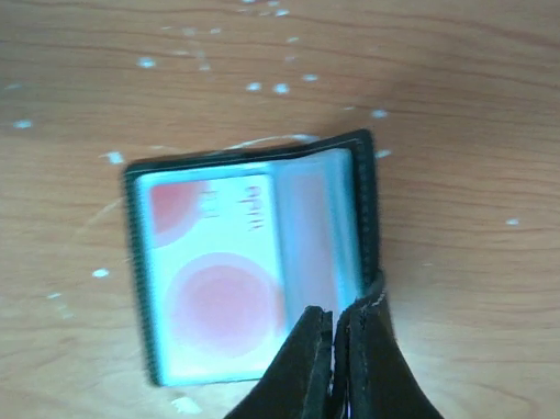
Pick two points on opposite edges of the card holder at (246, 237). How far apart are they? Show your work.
Real size ~ 11.3 cm
Edge pixels: (135, 278), (378, 244)
Size in pixels = sqrt((378 - 135)**2 + (278 - 244)**2) = 245 px
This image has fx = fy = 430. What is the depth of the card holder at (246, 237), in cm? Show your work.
Depth = focal length * real size / size in pixels = 430 * 11.3 / 245 = 19.8 cm
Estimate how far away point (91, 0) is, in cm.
19.7
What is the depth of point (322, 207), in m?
0.19
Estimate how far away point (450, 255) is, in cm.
19.2
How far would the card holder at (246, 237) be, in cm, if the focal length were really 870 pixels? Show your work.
Depth = focal length * real size / size in pixels = 870 * 11.3 / 245 = 40.1 cm
